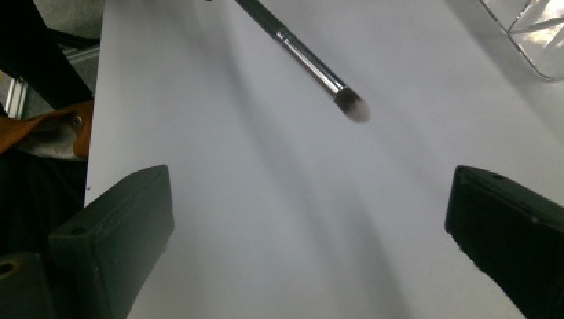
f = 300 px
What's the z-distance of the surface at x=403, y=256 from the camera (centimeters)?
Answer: I'd estimate 15.1cm.
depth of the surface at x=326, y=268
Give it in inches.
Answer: I'd say 6.1in.
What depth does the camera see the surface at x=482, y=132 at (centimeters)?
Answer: It's roughly 17.3cm from the lens.
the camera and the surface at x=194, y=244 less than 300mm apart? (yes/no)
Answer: Yes.
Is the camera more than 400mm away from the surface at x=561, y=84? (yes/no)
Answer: No.
